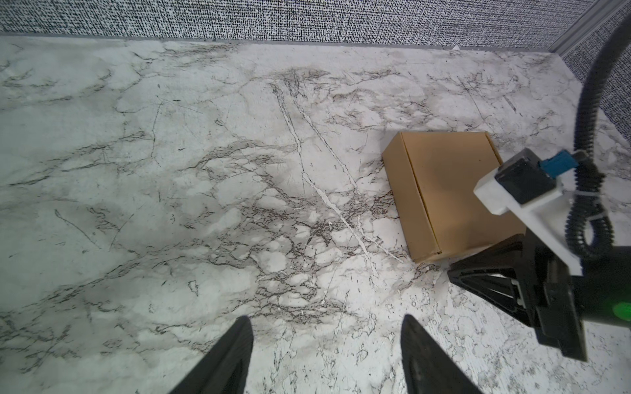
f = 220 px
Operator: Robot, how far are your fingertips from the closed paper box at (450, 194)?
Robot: 23.3 cm
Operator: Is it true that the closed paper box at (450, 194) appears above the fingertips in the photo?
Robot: yes
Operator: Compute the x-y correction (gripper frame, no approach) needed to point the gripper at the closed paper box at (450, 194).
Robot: right by 15.2 cm; down by 2.5 cm
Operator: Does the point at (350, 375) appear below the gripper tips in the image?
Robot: yes
